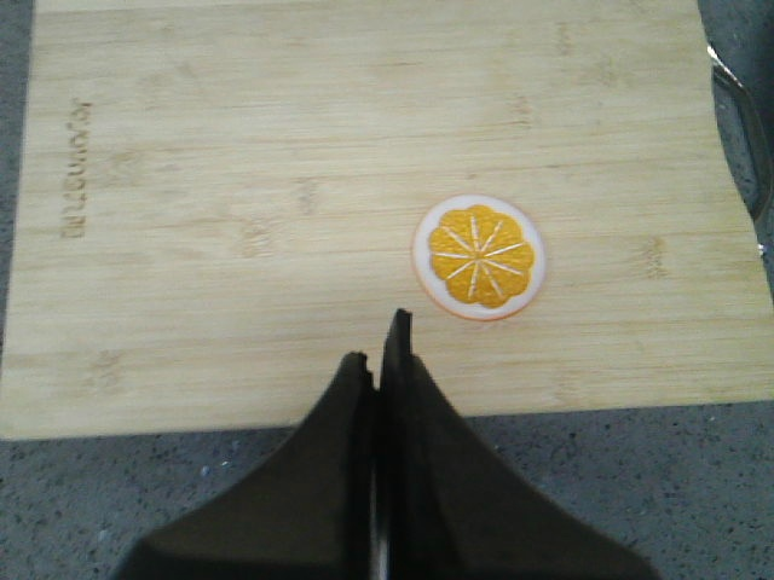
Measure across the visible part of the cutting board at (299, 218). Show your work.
Actual span ≈ 33.0 cm
Edges: (17, 218), (746, 218)
Span in pixels = 746 - 17 = 729 px
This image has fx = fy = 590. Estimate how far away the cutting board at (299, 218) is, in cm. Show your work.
Distance from the camera = focal length × actual span / span in pixels = 590 × 33.0 / 729 = 26.7 cm
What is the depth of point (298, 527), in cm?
6.2
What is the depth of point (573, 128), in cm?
28.5
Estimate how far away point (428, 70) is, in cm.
29.4
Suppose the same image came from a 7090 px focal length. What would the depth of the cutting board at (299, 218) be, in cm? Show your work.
Distance from the camera = focal length × actual span / span in pixels = 7090 × 33.0 / 729 = 320.9 cm
